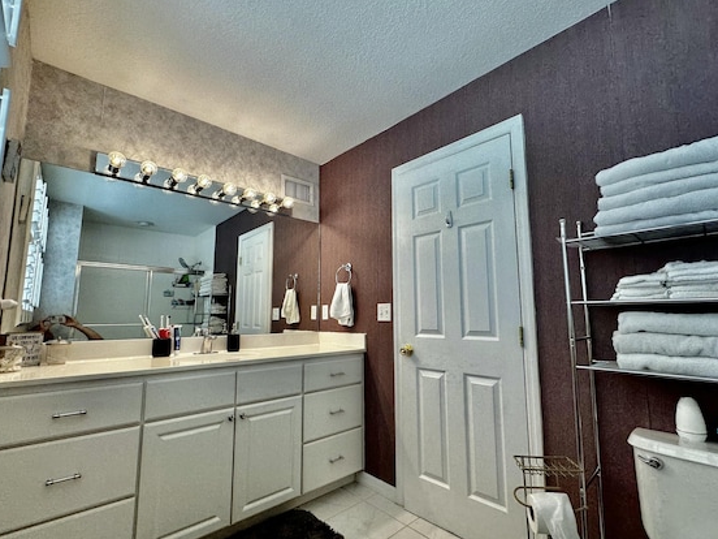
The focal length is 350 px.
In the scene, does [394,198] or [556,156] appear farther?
[394,198]

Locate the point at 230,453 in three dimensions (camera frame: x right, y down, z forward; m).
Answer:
(-0.62, 0.89, 1.66)

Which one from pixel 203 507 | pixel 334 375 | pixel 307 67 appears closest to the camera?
pixel 203 507

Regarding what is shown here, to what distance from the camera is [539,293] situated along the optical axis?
1.59 meters

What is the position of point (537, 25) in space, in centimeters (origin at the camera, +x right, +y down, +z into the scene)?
(80, -109, 160)

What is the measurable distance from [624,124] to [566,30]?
554 millimetres

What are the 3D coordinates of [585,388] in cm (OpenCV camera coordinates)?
(91, 48, 140)

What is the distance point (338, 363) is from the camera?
220 cm

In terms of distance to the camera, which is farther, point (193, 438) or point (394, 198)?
point (394, 198)

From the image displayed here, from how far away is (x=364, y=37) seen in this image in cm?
165

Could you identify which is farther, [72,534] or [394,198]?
[394,198]

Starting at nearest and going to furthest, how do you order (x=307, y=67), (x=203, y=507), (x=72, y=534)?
(x=72, y=534)
(x=203, y=507)
(x=307, y=67)

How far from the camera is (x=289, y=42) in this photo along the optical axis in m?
1.67

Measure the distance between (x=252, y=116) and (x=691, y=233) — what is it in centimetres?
224

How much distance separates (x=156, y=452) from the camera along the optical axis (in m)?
1.45

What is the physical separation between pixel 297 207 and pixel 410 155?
1.00 m

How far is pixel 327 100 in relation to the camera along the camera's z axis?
2105 millimetres

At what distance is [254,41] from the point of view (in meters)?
1.66

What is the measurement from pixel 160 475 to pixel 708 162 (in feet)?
7.45

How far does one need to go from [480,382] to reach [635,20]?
5.45ft

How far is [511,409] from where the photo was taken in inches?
63.5

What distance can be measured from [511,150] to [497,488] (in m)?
1.62

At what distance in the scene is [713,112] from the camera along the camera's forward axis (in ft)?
4.03
